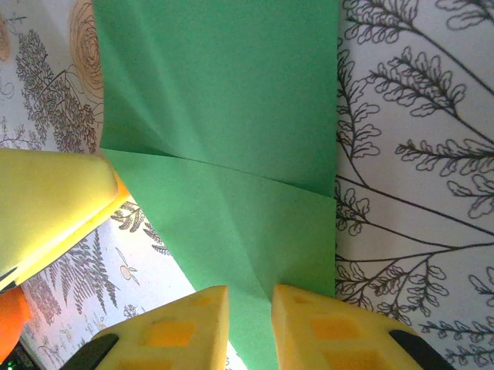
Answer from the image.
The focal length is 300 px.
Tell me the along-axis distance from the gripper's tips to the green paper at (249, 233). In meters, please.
0.007 meters
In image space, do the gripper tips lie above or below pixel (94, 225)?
below
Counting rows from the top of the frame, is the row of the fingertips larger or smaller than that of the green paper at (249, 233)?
larger
